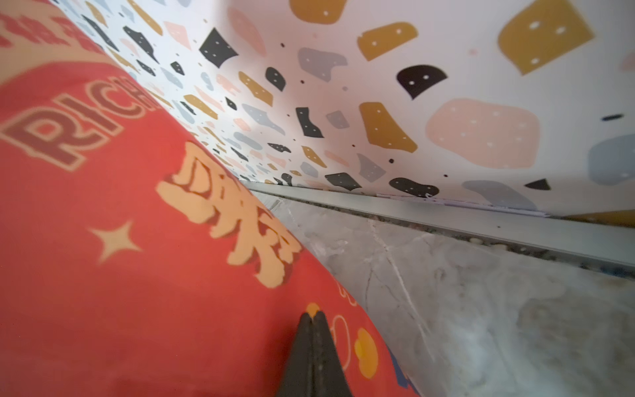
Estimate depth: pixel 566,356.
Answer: 11 centimetres
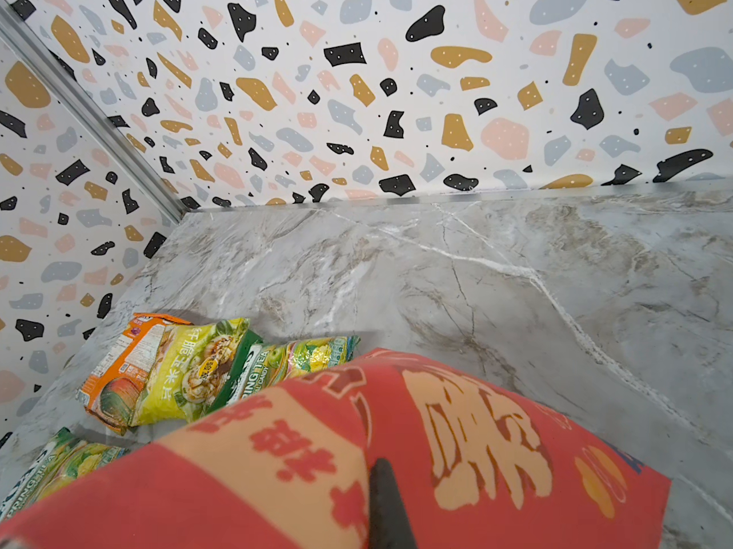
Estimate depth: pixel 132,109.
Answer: 67 centimetres
